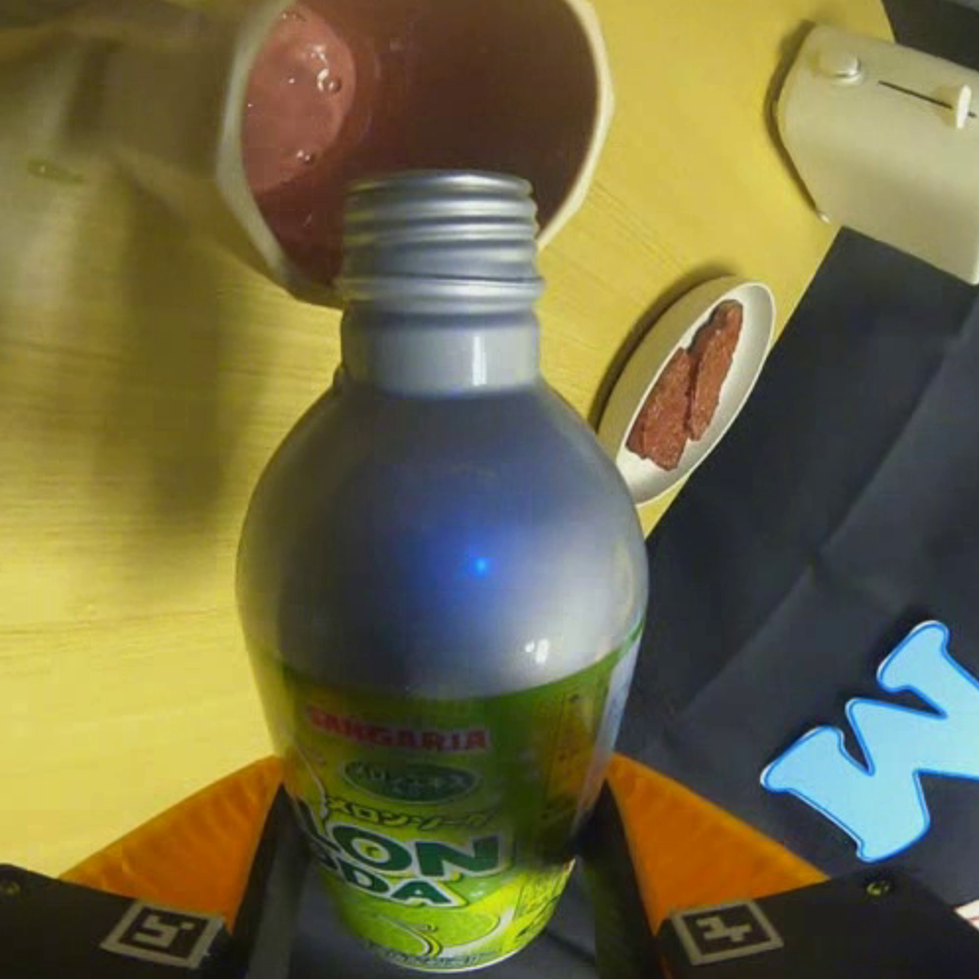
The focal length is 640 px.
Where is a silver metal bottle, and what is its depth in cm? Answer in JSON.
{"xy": [442, 560], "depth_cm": 7.5}
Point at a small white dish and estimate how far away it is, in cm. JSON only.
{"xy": [651, 481], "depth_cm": 51.6}
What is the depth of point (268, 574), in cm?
8.4
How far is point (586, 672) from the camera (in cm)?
8.4
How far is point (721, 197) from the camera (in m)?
0.373
